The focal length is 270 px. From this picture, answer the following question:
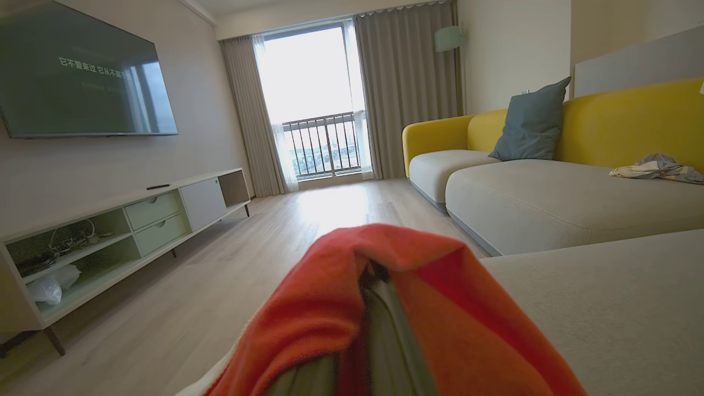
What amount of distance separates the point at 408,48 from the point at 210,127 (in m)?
2.38

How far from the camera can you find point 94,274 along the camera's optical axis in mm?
1263

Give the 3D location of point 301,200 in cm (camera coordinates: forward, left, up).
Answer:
(294.3, 54.4, -2.5)

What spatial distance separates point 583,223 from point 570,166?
0.56m

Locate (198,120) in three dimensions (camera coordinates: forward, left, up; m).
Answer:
(2.511, 1.423, 0.729)

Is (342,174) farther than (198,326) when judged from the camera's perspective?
Yes

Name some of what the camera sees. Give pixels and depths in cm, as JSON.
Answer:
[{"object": "blue-grey pillow", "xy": [530, 120], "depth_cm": 146.2}, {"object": "crumpled cloth", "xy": [655, 167], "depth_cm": 79.2}, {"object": "dark television", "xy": [83, 71], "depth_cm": 137.8}, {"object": "low cabinet", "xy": [137, 215], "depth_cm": 138.2}]

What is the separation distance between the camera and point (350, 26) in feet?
10.29

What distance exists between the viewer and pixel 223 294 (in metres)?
1.29

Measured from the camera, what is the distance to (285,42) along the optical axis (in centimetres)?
327.5

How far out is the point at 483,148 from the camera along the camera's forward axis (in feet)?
7.28

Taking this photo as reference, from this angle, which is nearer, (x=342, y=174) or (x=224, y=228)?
(x=224, y=228)

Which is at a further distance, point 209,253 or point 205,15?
point 205,15

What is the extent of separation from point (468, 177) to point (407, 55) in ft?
8.02

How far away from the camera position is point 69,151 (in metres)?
1.34

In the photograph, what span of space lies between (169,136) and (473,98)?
2989 millimetres

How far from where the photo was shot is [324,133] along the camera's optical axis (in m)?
3.54

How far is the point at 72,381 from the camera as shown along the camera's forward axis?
0.86 meters
